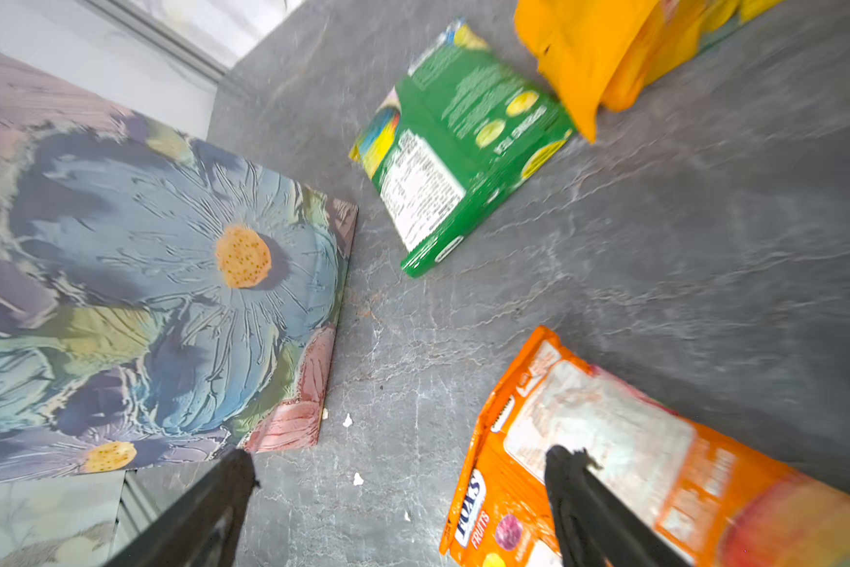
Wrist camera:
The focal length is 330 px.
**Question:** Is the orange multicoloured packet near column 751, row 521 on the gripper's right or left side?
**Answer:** right

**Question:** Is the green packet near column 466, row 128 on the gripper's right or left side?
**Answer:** right

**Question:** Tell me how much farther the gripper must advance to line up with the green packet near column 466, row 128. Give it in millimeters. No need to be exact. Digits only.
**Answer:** 170

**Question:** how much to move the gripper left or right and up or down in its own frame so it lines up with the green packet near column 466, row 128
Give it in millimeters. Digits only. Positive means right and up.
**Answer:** 48, 73

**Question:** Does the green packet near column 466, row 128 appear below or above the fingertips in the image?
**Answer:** above

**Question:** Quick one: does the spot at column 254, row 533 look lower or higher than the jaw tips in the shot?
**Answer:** lower

